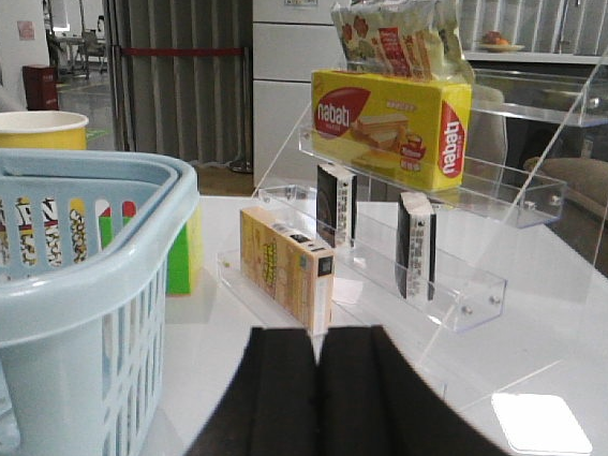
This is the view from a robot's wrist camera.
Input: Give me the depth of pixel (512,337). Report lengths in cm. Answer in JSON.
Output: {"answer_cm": 51.7}
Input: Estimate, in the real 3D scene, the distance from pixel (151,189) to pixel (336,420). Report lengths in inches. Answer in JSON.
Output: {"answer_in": 12.7}
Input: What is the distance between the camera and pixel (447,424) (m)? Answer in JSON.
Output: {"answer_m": 0.081}
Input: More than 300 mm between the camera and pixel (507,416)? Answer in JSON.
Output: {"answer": true}
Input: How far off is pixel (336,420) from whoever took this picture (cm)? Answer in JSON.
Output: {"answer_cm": 8.6}
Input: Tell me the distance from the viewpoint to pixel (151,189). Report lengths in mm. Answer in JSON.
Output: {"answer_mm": 381}
